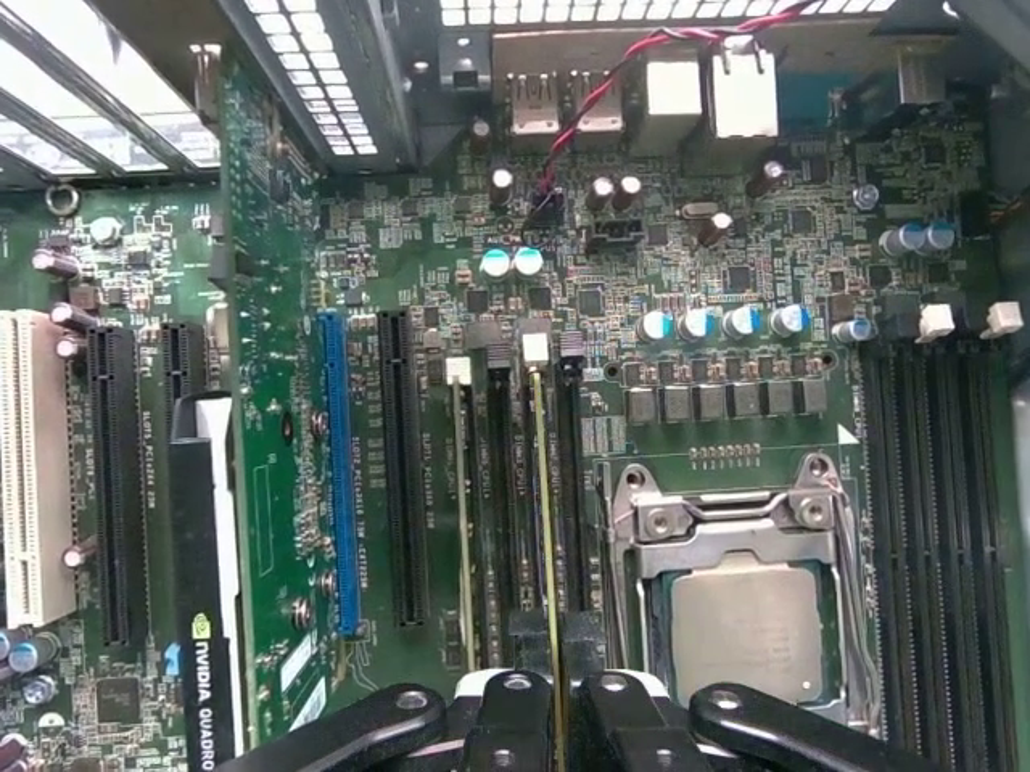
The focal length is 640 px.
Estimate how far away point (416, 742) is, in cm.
9.5
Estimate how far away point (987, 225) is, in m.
0.195
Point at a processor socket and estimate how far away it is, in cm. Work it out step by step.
Location: (744, 629)
Edges: (671, 629), (821, 625)
Size in pixels = √((821 − 671)² + (629 − 625)²) = 150 px
True size ≈ 4.4 cm
Depth = focal length × true size ÷ size in pixels = 640 × 4.4 ÷ 150 = 18.8 cm
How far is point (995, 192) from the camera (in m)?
0.193
